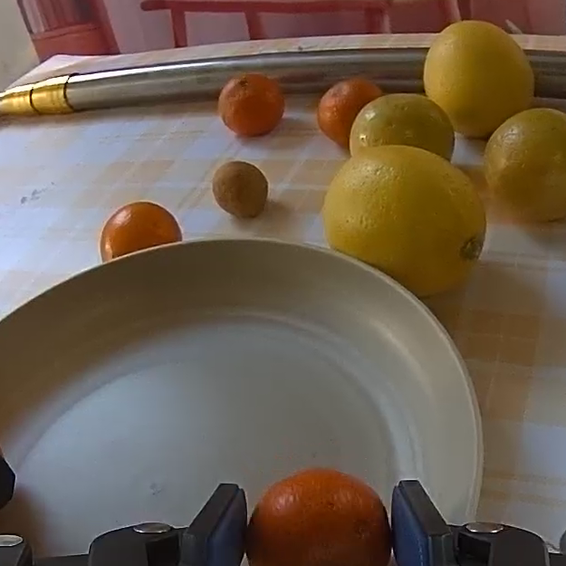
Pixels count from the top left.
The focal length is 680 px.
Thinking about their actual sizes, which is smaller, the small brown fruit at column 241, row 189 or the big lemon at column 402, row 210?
small brown fruit
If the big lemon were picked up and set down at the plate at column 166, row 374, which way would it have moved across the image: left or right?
left
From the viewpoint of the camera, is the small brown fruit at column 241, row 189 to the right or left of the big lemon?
left
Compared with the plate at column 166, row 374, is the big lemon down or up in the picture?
up
